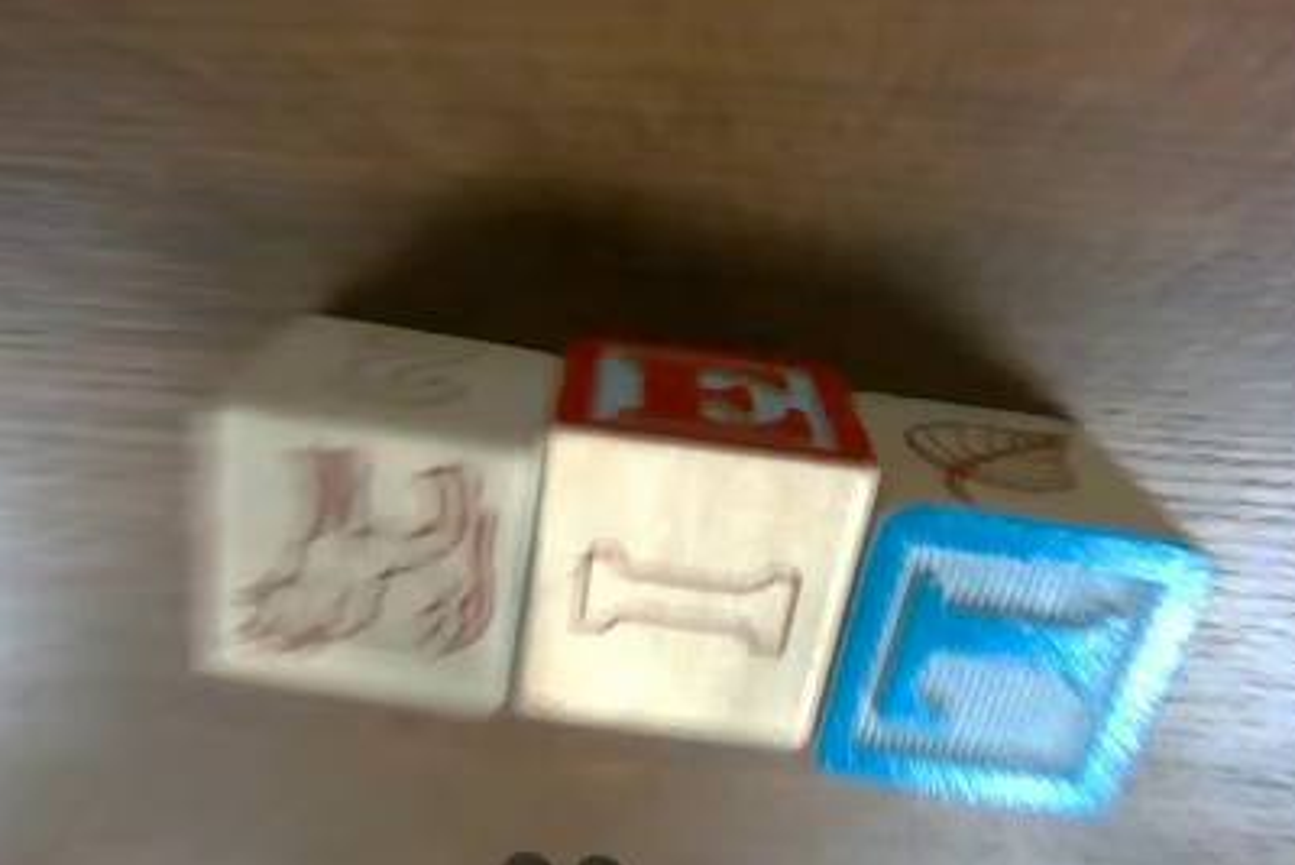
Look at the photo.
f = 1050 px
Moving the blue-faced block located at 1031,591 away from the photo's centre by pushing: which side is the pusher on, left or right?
left

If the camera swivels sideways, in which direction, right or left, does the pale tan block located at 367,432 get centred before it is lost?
left

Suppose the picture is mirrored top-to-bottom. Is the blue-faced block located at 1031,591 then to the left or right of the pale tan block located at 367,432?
right

